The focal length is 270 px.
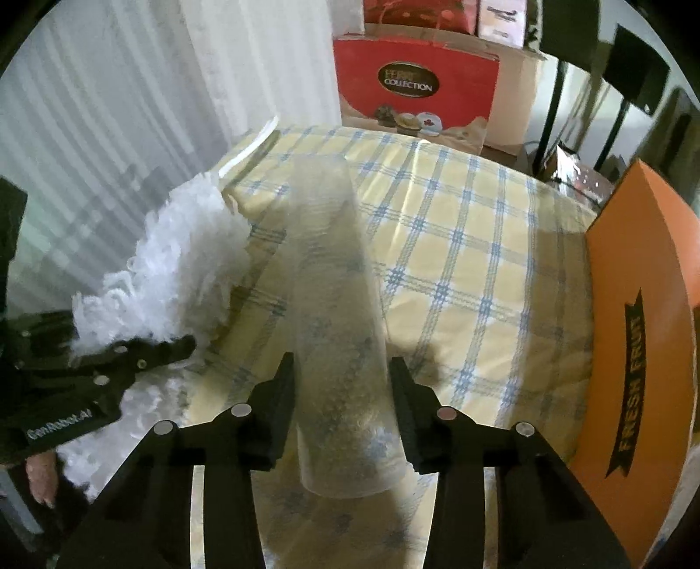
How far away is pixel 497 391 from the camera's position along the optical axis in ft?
0.40

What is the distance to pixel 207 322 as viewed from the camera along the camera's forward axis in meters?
0.14

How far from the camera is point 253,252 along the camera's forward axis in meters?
0.18

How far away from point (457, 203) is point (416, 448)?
17.5cm

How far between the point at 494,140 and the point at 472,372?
1.915 feet

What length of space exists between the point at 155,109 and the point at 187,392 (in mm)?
340

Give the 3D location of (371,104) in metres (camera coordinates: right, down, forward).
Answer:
(0.059, -0.381, 0.457)

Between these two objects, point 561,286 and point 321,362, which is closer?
point 321,362

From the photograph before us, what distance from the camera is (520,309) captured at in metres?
0.14

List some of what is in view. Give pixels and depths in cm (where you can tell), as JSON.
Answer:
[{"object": "clear plastic tube-shaped sleeve", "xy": [335, 315]}, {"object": "table", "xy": [481, 263], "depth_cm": 16.0}, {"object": "duster", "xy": [175, 263], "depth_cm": 11.5}]

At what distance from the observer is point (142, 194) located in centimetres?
31.6

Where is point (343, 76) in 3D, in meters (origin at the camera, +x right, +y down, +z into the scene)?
(0.001, -0.429, 0.418)

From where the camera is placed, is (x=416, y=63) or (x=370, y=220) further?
(x=416, y=63)

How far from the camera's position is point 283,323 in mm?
154

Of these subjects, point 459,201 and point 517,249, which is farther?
point 459,201

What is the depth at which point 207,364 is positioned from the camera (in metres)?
0.14

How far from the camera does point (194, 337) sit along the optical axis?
0.421 feet

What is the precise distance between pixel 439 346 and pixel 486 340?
0.03 meters
